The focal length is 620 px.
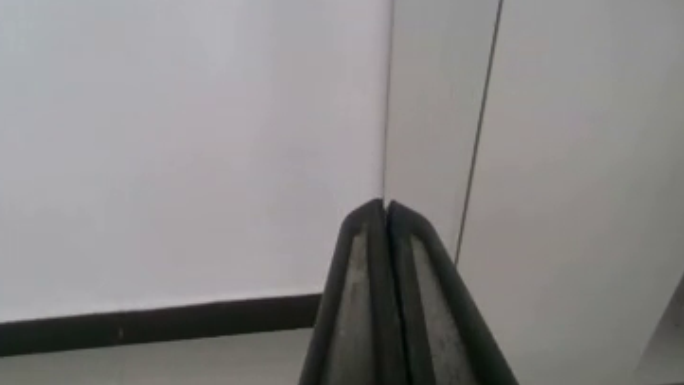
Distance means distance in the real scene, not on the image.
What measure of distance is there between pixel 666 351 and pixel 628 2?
61.0 cm

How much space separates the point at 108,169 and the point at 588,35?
61.4 cm

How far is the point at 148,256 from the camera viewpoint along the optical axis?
91.8cm

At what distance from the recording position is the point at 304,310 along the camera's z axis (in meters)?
0.997

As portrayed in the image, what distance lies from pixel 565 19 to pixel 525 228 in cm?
20.7

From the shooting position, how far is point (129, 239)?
897mm

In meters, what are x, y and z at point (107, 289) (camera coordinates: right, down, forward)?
(-0.363, 0.149, 0.938)

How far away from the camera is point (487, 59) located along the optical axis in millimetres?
487

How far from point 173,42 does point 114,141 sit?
0.511 ft

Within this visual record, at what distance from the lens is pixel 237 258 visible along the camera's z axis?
947 millimetres

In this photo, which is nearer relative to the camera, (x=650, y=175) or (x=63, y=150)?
(x=650, y=175)

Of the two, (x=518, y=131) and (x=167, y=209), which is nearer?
(x=518, y=131)

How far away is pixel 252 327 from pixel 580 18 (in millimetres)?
726

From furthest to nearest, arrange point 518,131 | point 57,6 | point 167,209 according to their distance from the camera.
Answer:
point 167,209 > point 57,6 > point 518,131

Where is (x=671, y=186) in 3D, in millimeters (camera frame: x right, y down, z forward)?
(325, -5, 612)

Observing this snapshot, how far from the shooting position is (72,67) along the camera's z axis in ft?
2.468

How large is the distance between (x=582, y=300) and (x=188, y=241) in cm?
55.0

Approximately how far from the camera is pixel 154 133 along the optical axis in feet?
2.673

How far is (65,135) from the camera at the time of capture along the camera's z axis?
2.612ft

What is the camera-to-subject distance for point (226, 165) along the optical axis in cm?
85.7

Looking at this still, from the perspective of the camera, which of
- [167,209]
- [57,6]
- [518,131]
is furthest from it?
[167,209]

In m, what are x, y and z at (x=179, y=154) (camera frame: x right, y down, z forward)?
(-0.220, -0.050, 0.837)

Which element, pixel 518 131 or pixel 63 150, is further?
pixel 63 150
